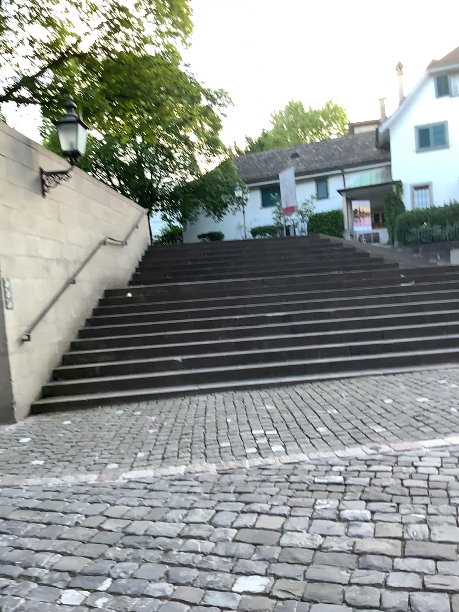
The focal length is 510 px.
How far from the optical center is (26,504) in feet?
10.9

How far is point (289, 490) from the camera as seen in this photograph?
3203 mm

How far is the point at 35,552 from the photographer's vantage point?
2678mm

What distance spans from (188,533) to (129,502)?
2.11ft

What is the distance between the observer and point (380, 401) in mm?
4977

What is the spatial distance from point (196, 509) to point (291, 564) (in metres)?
0.84

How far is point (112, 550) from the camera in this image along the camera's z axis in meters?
2.65

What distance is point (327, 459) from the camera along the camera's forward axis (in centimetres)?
370

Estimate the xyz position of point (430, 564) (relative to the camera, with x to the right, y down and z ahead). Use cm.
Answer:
(89, 117, 225)

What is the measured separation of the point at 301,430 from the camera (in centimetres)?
441

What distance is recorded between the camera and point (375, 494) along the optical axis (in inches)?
119

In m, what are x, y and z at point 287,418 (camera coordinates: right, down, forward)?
(0.55, 1.12, 4.78)

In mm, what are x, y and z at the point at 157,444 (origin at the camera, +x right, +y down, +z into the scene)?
(-606, 1246, 4371)

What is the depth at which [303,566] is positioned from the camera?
7.66 feet
